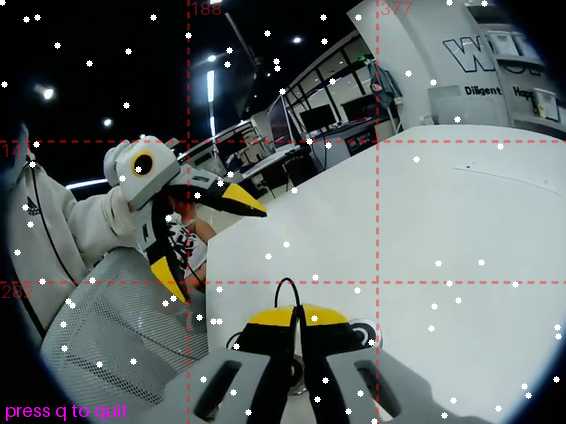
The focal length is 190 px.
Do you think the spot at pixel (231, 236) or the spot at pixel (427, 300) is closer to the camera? spot at pixel (427, 300)
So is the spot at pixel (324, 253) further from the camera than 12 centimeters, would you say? yes
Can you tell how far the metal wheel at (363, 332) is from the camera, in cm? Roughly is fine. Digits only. 13
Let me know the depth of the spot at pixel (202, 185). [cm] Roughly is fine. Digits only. 19
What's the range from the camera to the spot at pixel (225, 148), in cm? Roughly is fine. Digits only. 341
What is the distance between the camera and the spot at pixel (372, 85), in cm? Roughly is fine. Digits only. 176
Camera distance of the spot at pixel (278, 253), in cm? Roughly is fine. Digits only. 33
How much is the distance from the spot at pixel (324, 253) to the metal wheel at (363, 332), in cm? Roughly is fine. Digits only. 16
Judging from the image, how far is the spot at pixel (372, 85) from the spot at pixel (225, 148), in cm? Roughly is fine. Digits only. 288
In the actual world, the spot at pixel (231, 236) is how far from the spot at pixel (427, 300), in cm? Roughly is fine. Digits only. 49
